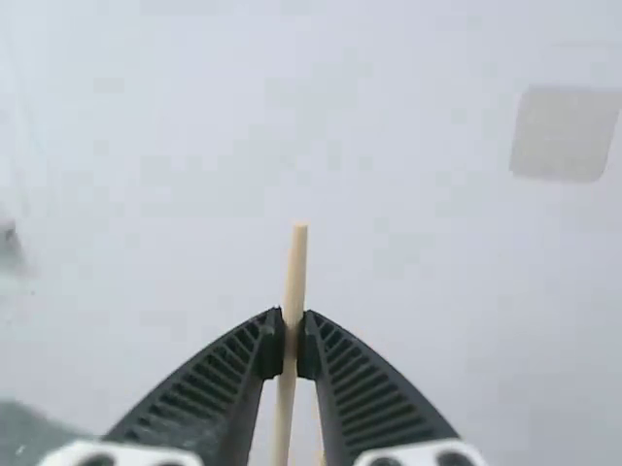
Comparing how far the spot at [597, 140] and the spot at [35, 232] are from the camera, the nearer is the spot at [597, 140].
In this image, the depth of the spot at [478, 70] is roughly 33cm.
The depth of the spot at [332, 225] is 40cm.
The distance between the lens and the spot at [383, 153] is 37cm.
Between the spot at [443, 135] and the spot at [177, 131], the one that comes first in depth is the spot at [443, 135].
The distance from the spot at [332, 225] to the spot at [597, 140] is 21cm.
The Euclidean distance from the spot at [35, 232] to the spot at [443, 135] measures 48cm.
